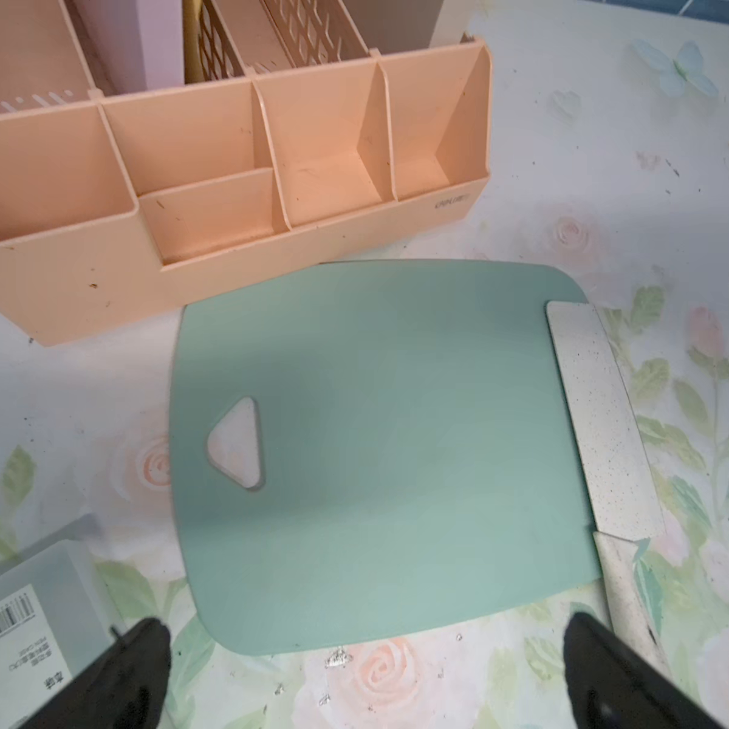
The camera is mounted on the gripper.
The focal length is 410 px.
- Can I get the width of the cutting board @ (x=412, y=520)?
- It measures about 28.9 cm.
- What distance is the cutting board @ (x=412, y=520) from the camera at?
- Its depth is about 27.5 cm.
